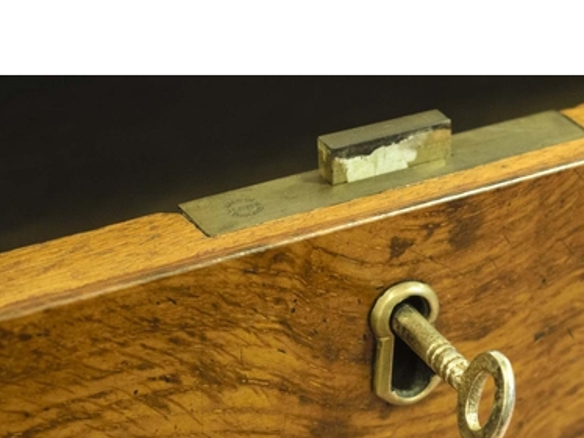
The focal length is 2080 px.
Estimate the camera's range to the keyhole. 0.425 m.
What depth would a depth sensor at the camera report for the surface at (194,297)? 0.386 m.
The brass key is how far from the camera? 0.395 m.
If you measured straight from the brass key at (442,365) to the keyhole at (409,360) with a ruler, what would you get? 0.030 m.
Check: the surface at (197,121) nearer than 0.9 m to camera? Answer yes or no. Yes.
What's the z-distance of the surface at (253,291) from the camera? 0.392 m.
